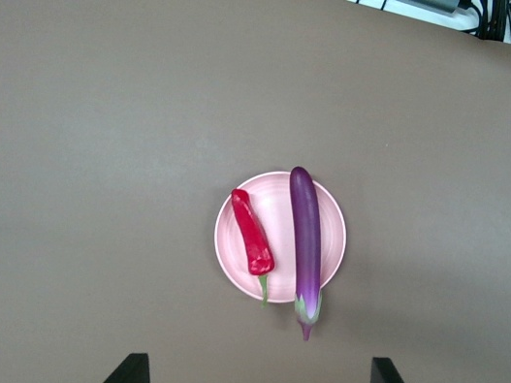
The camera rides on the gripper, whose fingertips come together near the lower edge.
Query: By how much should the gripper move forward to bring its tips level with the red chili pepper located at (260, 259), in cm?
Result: 39.1 centimetres.
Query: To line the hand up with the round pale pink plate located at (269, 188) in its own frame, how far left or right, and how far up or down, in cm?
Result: 1.4 centimetres left, 10.0 centimetres up.
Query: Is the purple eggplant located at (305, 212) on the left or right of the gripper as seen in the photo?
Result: Right.
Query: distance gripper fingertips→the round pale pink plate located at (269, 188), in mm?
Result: 442 millimetres.
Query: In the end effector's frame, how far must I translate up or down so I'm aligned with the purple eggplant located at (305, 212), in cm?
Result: 6.3 centimetres up.
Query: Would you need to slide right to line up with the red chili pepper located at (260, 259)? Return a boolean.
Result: False
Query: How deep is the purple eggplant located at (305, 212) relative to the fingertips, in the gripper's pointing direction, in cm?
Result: 38.0 centimetres.
